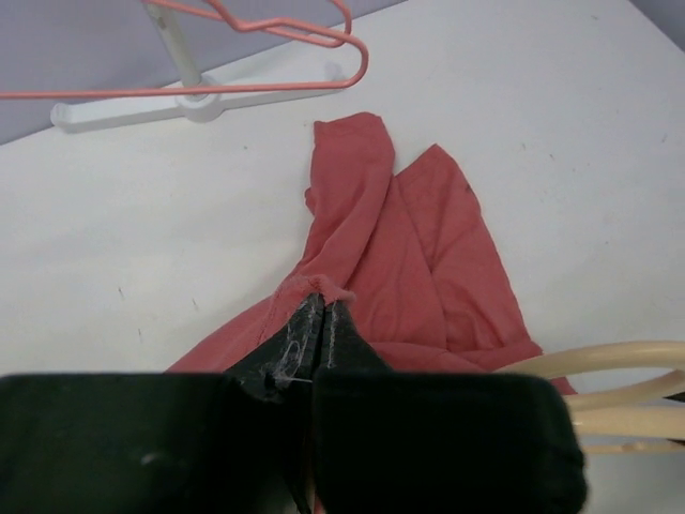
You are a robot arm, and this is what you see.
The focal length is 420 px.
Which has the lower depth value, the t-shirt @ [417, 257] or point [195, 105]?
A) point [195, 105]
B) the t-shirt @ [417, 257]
B
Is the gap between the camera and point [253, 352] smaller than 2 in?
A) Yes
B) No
B
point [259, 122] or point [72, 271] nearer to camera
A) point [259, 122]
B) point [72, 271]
B
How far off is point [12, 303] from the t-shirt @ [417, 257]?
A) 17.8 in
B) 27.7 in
A
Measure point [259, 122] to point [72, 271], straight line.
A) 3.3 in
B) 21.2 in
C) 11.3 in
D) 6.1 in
C
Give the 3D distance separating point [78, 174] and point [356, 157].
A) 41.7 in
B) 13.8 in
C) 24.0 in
B
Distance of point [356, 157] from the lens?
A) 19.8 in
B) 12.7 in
A
